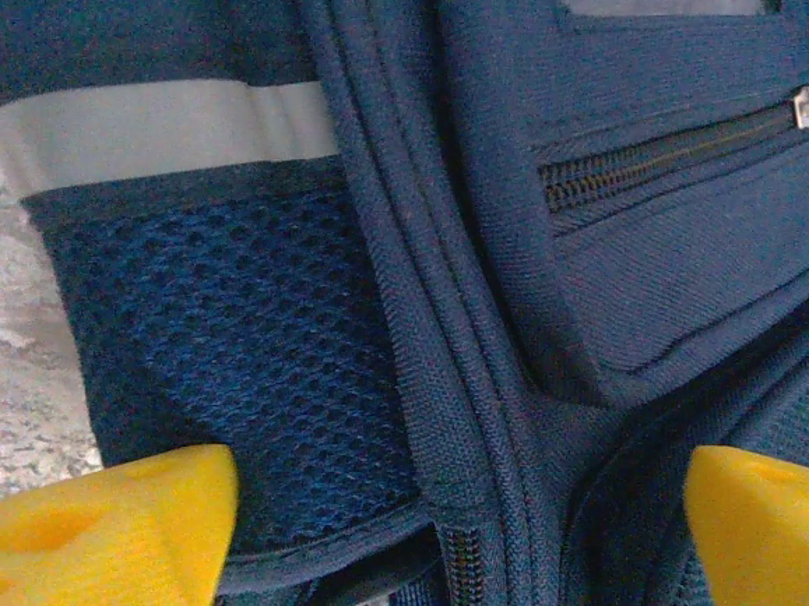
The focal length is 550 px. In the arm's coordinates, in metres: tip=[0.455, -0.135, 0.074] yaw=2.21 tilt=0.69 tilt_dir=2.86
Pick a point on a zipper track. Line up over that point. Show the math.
Zipper track: at (464, 560)
Where the gripper would land: (461, 477)
Gap right in the image ≈ 0.000 m
Gap up in the image ≈ -0.015 m
Image right, in the arm's axes = (cos(yaw), sin(yaw)) = (cos(2.21), sin(2.21)) = (-0.597, 0.803)
Image up, in the arm's axes = (-sin(yaw), cos(yaw)) = (-0.803, -0.597)
Move = gap right * image right + gap up * image up = 0.000 * (-0.597, 0.803) + (-0.015) * (-0.803, -0.597) = (0.012, 0.009) m
Target = tip + move = (0.455, -0.135) + (0.012, 0.009) = (0.467, -0.126) m
Distance to move = sqrt(0.012^2 + 0.009^2) = 0.015 m
Lined up already (within 0.02 m)? 0.015 < 0.02, so yes
